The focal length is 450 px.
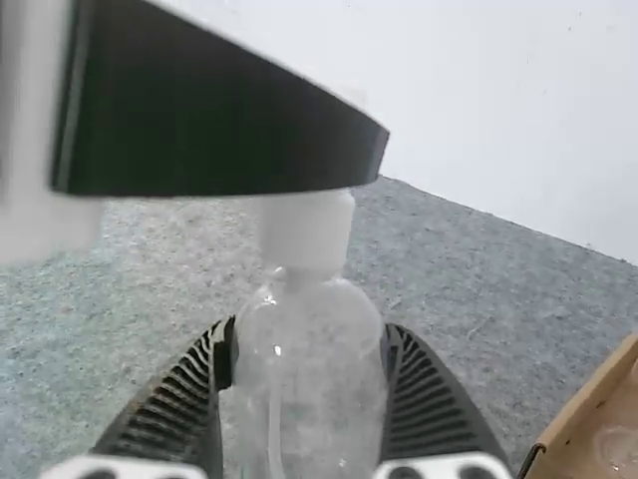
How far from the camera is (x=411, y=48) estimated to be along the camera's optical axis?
1.534 ft

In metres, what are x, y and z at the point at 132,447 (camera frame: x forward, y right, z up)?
(0.082, -0.035, -0.038)

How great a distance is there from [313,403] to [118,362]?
0.797 feet

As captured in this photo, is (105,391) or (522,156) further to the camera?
(522,156)

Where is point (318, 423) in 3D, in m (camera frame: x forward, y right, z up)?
(0.121, -0.002, -0.049)

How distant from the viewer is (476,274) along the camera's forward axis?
1.391ft

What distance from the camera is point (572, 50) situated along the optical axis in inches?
14.95

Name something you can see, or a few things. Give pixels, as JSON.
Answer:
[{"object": "clear bottle", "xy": [308, 399]}]

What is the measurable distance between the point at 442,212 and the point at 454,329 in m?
0.178

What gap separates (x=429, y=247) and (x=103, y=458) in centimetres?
40.4

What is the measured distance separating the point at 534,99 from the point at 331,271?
0.377 m

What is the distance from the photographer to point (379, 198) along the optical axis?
1.736 ft

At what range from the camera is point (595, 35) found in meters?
0.365

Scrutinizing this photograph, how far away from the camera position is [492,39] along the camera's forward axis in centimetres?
41.5

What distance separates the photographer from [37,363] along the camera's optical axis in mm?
311

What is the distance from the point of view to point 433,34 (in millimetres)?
448

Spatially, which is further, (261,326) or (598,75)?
(598,75)

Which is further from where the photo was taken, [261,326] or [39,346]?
[39,346]
